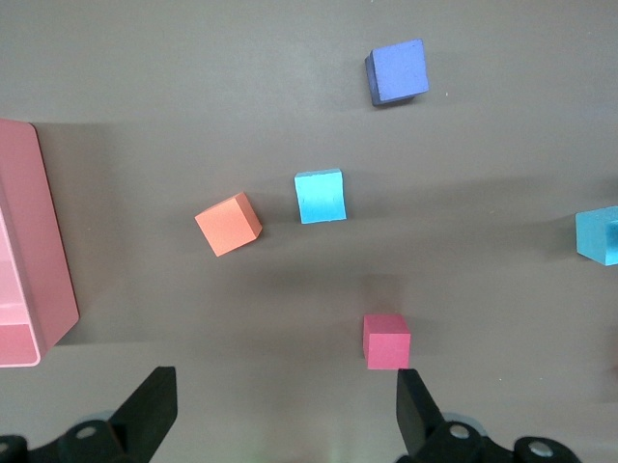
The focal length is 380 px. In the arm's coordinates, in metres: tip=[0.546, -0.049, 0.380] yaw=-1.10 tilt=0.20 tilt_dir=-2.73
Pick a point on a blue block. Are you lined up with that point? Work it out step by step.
Blue block: at (319, 196)
Where the gripper would land: (306, 210)
Offset right in the picture ≈ 0.016 m
Offset up in the picture ≈ 0.019 m
Picture right, in the arm's axes = (cos(yaw), sin(yaw)) = (cos(-1.10), sin(-1.10)) = (0.454, -0.891)
Picture up, in the arm's axes = (-sin(yaw), cos(yaw)) = (0.891, 0.454)
Move = offset right · picture right + offset up · picture up = 0.016 · (0.454, -0.891) + 0.019 · (0.891, 0.454) = (0.024, -0.006) m
Goal = tip + move = (0.546, -0.049) + (0.024, -0.006) = (0.570, -0.055) m
Length of the move = √(0.024² + (-0.006)²) = 0.025 m
Lined up (within 0.02 m)? 0.025 ≥ 0.02, so no
